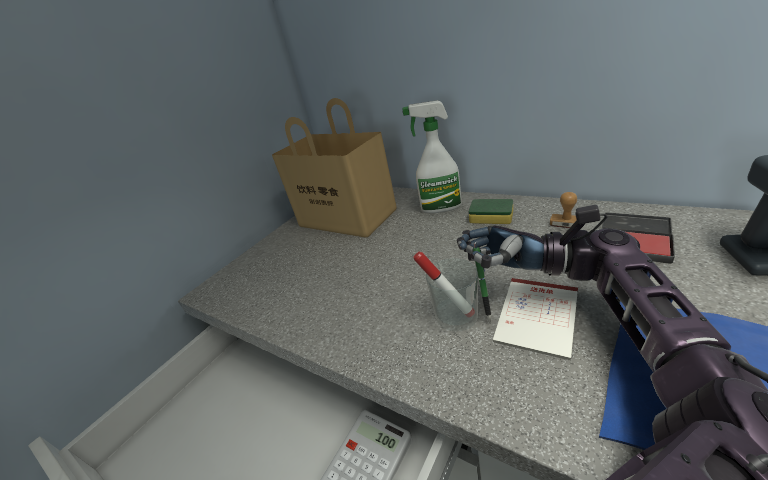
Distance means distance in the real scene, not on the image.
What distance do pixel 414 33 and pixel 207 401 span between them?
3.061 feet

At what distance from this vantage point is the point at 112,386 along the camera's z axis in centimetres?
75.6

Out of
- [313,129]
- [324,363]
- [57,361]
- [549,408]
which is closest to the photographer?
[549,408]

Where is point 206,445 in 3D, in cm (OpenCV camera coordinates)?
(-33.1, 38.3, 64.7)

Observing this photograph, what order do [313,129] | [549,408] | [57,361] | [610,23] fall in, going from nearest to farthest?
[549,408], [610,23], [57,361], [313,129]

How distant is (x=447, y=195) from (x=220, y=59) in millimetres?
652

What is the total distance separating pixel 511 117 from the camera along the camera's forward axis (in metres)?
0.796

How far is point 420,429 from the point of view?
1.941 ft

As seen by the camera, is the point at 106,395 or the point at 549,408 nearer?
the point at 549,408

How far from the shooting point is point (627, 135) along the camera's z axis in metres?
0.700

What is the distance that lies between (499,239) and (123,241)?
29.81 inches

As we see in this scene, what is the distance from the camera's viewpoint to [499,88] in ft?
2.543

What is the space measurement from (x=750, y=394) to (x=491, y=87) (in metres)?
0.693

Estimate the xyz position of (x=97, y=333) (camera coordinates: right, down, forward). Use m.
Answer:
(-0.593, 0.194, 0.719)

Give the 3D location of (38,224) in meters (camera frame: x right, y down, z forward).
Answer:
(-0.619, -0.028, 0.622)

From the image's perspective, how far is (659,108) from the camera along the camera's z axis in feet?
2.134

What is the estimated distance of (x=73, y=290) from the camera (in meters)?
0.677

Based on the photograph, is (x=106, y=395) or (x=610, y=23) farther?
(x=106, y=395)

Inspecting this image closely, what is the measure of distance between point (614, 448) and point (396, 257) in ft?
1.592

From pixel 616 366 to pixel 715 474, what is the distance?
25.2 cm

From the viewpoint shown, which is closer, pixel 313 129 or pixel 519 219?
pixel 519 219

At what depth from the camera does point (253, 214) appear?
3.262 ft

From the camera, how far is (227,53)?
867 millimetres
